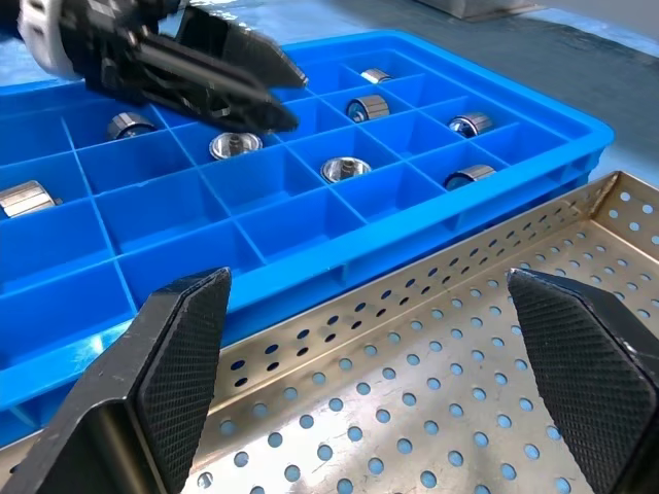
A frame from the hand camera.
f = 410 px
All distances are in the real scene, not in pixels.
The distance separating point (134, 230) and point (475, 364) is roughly 18.9 cm.
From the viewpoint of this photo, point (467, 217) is 19.9 cm away.
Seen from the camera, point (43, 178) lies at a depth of 22.4 cm.
